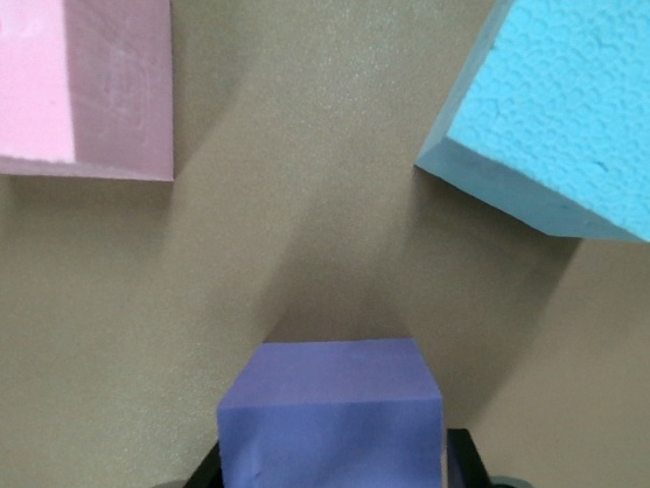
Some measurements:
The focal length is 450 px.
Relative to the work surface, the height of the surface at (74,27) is 55mm.
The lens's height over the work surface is 171mm.
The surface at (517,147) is 61mm above the work surface.
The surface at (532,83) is 61mm above the work surface.
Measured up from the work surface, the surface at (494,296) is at 0mm.
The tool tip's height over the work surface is 17mm.
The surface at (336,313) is 0mm above the work surface.
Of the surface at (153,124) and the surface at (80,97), the surface at (153,124) is lower.
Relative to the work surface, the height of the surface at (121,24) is 34mm.
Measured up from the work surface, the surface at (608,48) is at 61mm.
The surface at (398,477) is 60mm above the work surface.
